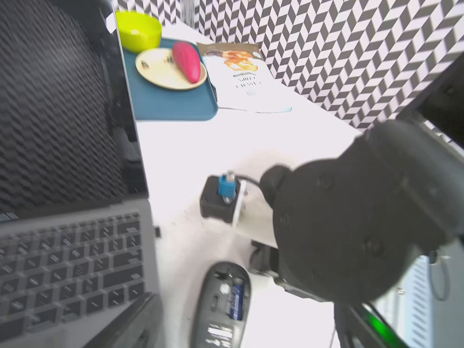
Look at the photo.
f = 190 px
From the end effector fingertips to the small unidentified nub @ <157, 232> it is 18.8 cm.
Relative to the gripper, the laptop @ <31, 256> is on the left.
Along where the gripper points, the separation between its tips and the laptop @ <31, 256> is 8.9 cm.
